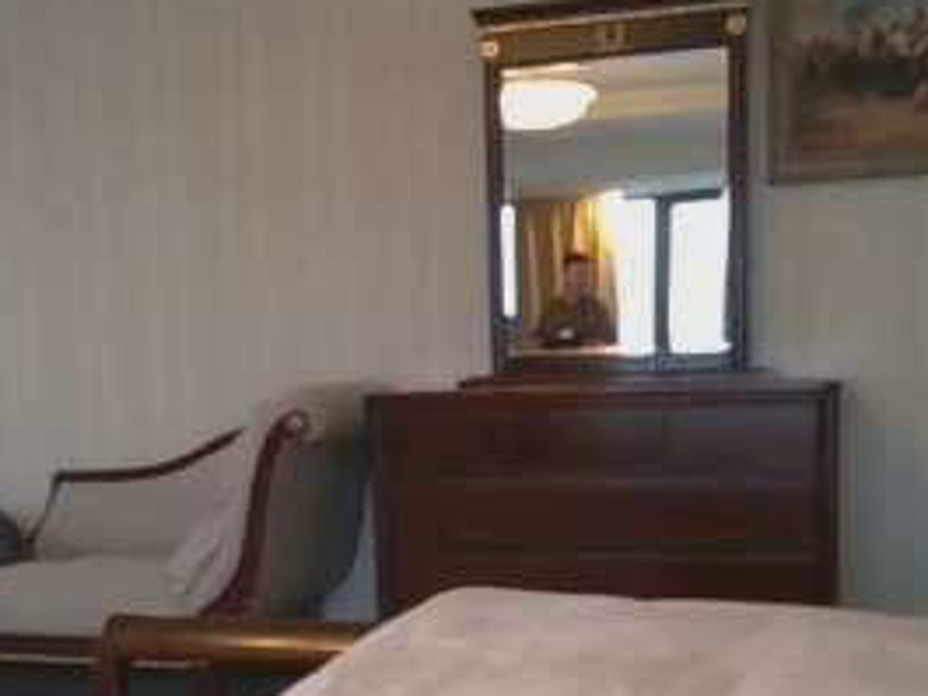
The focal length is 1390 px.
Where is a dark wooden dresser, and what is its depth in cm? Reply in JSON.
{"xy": [663, 484], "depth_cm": 317.4}
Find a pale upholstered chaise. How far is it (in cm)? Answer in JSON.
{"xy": [243, 522], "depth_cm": 321.9}
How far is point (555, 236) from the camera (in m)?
3.56
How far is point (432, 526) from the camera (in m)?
3.35
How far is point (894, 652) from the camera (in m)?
1.53
